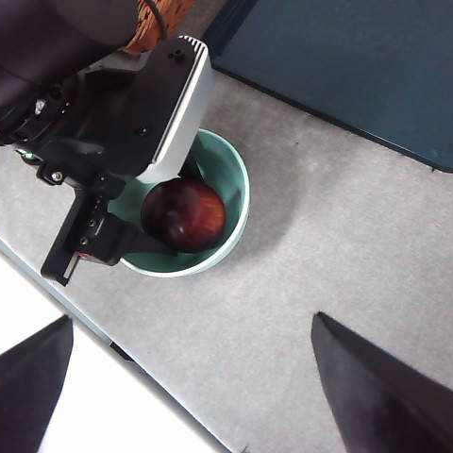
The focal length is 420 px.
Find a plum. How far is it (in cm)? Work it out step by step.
Location: (186, 214)
Opposite edges: (141, 215), (226, 215)
Apparent span = 226 - 141 = 85 px
True span ≈ 6.6 cm
Distance = focal length · true span / apparent span = 420 · 6.6 / 85 = 32.6 cm
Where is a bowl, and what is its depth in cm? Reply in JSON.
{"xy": [233, 178], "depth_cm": 33.4}
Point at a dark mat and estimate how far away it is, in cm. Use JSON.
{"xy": [355, 67], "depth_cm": 35.7}
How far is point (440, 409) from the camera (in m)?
0.07
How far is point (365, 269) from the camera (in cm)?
31.2
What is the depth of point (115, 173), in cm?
20.9
